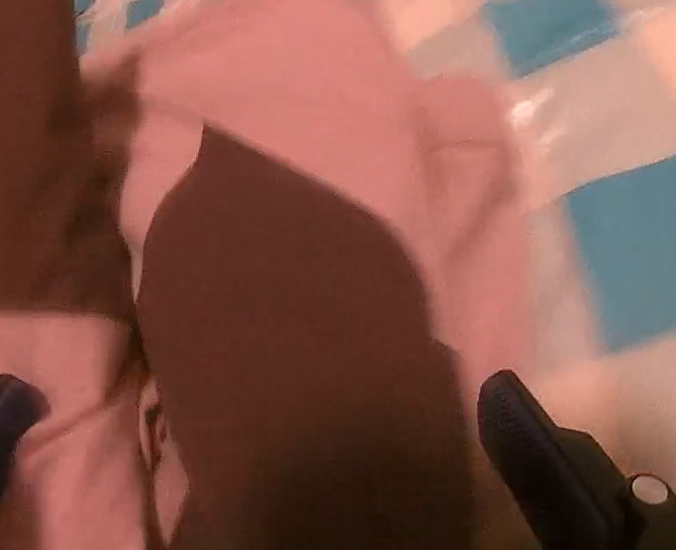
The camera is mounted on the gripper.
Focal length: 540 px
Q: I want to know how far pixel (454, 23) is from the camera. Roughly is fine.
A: approximately 24 cm
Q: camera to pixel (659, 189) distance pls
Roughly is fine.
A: approximately 14 cm
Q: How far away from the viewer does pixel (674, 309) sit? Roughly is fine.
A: approximately 13 cm
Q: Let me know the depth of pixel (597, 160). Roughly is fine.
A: approximately 16 cm
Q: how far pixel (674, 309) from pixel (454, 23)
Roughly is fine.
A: approximately 18 cm
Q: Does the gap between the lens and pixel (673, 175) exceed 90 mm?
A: yes
